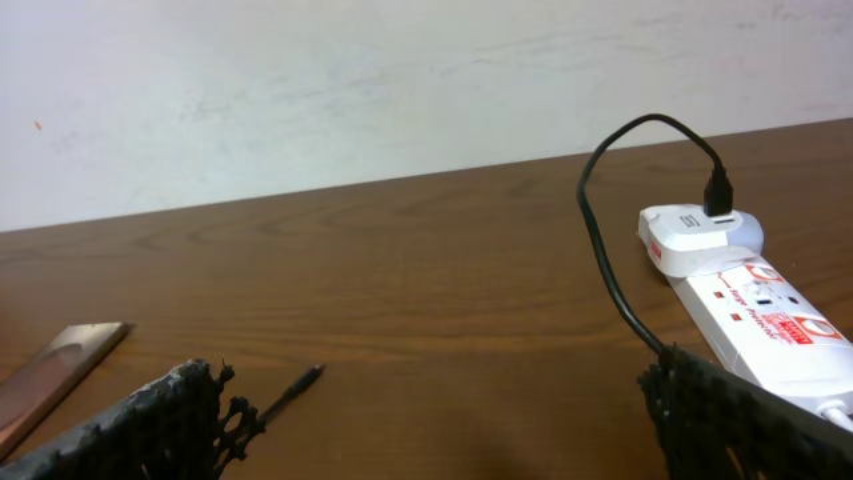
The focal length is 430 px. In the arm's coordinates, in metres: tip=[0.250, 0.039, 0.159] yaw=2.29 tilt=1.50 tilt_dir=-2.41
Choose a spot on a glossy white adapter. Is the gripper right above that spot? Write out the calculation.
Glossy white adapter: at (693, 232)
Going straight down, the gripper lands: below the picture
Offset right in the picture ≈ 0.177 m
Offset up in the picture ≈ 0.207 m
Picture right, in the arm's axes = (cos(yaw), sin(yaw)) = (cos(2.29), sin(2.29)) = (-0.659, 0.752)
Picture up, in the arm's axes = (-sin(yaw), cos(yaw)) = (-0.752, -0.659)
Move = offset right * picture right + offset up * picture up = 0.177 * (-0.659, 0.752) + 0.207 * (-0.752, -0.659) = (-0.272, -0.003) m
Goal = tip + move = (0.250, 0.039) + (-0.272, -0.003) = (-0.022, 0.036) m
Length of the move = sqrt((-0.272)^2 + (-0.003)^2) = 0.272 m
Lined up (within 0.02 m)? 0.272 >= 0.02, so no
